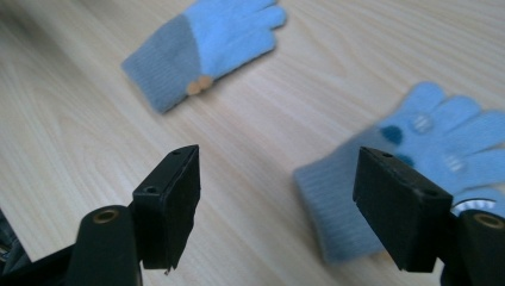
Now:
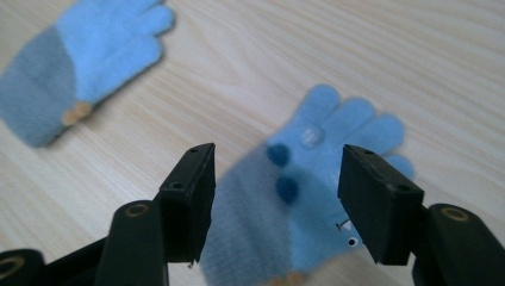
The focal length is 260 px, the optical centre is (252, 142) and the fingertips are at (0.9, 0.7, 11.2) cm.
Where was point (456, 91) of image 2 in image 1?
out of view
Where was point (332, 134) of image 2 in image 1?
[441, 123]
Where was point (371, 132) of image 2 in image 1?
[481, 125]
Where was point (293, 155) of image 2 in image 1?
[405, 138]
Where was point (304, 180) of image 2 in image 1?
[414, 162]
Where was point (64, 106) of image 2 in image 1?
[190, 78]
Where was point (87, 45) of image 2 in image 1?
[210, 31]
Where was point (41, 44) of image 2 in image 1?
[173, 27]
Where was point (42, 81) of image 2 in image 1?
[171, 57]
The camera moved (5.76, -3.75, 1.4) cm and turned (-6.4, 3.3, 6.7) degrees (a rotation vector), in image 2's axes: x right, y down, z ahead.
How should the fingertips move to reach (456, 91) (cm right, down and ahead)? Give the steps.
Same point in image 1: out of view, so can't triangulate
Depth by eye ≈ 15.0 cm
Right of the camera ≈ 12.0 cm
Down from the camera ≈ -3.0 cm
Offset = (right, down, depth) - fingertips = (12.0, -3.0, 15.0) - (0.9, 0.7, 11.2) = (11.1, -3.7, 3.8) cm
Between the fingers? no
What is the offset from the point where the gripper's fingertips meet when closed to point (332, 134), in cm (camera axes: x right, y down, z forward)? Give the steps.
Same point in image 1: (441, 123)
Lens distortion: small
With the camera's turn undone = (441, 123) rotated by (6.4, -3.3, -6.7) degrees = (417, 74)
Parallax in x = 417 - 332 = 85 px
Pixels from centre = 417 - 252 = 165 px
Depth = (focal length * move right - pixels from centre * move ahead) / parallax = (260 * 5.76 - 165 * 1.4) / 85 = (1497.6 - 231) / 85 = 1266.6 / 85 = 14.9 cm
Right of the camera = (x - centre x) * depth / focal length = (332 - 252) * 14.9 / 260 = 4.6 cm
Down from the camera = (y - centre y) * depth / focal length = (134 - 142) * 14.9 / 260 = -0.5 cm
Offset = (right, down, depth) - fingertips = (4.6, -0.5, 14.9) - (0.9, 0.7, 11.2) = (3.7, -1.2, 3.7) cm
Between the fingers? no
